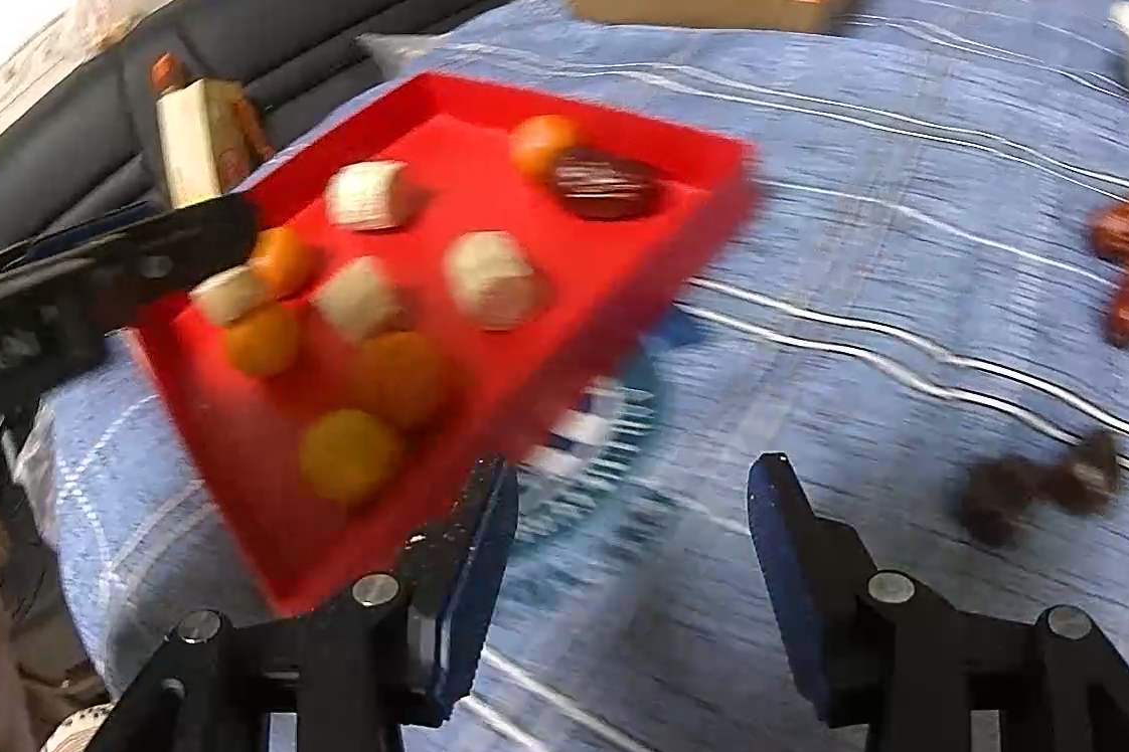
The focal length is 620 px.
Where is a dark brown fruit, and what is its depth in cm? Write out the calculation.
Position in the image: (599, 185)
Edges: (550, 171), (656, 203)
Size in pixels = √((656 - 550)² + (203 - 171)²) = 111 px
Actual size ≈ 4.8 cm
Depth = focal length × actual size / size in pixels = 620 × 4.8 / 111 = 26.8 cm
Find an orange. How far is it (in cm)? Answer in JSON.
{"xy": [264, 340], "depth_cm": 21.8}
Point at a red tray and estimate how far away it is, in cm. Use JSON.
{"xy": [230, 435], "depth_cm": 21.2}
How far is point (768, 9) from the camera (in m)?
0.355
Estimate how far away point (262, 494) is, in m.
0.191
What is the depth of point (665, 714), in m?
0.132
